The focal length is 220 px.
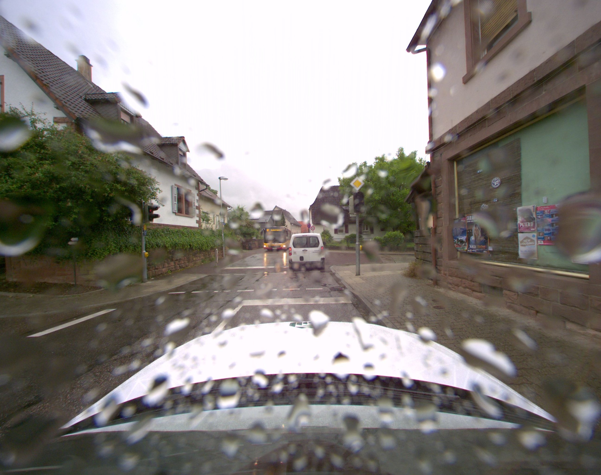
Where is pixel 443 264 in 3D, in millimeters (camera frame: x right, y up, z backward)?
(3462, -706, -5603)

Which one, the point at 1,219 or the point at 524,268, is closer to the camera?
the point at 524,268

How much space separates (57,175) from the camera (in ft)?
19.4

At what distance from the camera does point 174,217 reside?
15.2 metres

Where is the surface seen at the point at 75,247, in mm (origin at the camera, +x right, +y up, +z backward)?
(-7075, -330, -6924)

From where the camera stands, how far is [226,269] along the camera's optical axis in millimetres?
12100

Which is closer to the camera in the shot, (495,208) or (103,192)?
(495,208)

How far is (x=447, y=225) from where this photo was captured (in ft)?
17.9

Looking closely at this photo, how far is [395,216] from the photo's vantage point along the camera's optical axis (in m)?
26.6

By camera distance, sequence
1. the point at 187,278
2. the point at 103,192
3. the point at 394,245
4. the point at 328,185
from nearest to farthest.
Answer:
the point at 103,192, the point at 328,185, the point at 187,278, the point at 394,245

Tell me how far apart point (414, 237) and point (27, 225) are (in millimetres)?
12435

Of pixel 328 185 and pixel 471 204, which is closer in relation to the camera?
pixel 471 204

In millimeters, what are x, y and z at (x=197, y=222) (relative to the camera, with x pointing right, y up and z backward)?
(-8722, 1141, -18356)

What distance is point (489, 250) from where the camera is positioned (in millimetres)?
4565

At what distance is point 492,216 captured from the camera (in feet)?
14.5

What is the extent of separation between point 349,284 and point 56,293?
866cm

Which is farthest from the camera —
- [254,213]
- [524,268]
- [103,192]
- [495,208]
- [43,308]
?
[254,213]

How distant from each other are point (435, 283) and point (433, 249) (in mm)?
863

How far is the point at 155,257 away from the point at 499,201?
1183 cm

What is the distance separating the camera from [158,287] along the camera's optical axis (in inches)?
308

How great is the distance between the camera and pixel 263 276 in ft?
31.7

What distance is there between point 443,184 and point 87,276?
36.1ft

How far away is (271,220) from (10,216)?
160 ft
